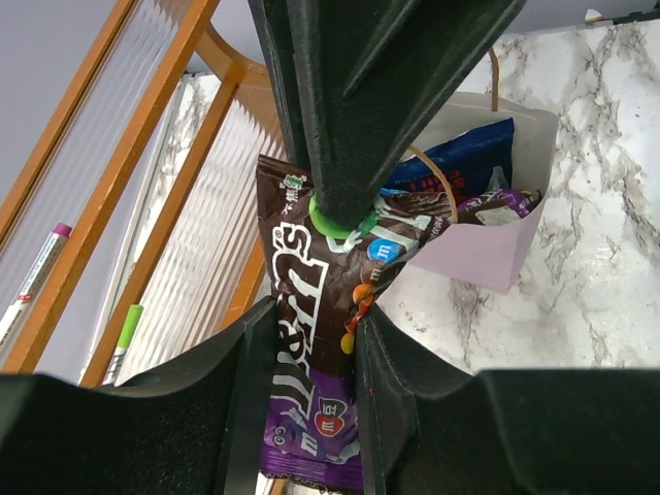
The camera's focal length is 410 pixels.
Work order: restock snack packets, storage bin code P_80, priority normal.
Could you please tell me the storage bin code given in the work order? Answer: The storage bin code is P_80.
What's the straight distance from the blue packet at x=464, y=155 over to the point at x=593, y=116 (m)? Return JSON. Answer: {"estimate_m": 0.255}
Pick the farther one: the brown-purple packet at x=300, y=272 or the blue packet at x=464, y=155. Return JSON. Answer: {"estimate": "blue packet"}
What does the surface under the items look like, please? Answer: It is a white surface with a grey and brown marble pattern.
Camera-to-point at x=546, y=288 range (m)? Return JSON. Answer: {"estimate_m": 0.423}
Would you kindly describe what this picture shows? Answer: A black gripper holds up a brown and purple M&M's packet, with a pale box of other packets and a wooden-framed rack with ribbed clear panels behind it.
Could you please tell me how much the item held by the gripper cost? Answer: Sorry, I can't tell its price.
